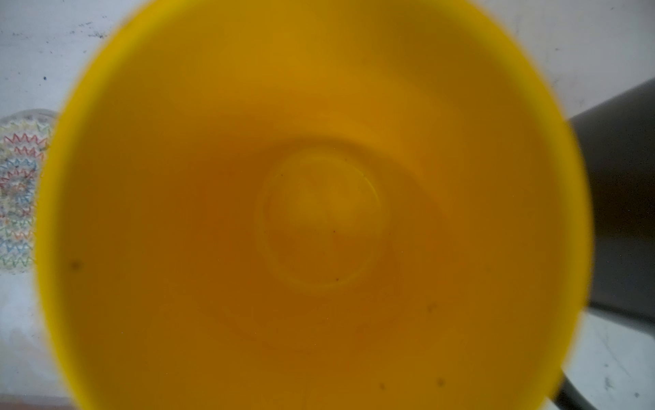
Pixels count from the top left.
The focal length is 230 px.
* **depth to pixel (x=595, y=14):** 0.15m
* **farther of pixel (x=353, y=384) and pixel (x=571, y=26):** pixel (x=571, y=26)
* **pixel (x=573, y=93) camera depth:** 0.15m
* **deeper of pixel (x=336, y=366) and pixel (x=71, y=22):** pixel (x=71, y=22)
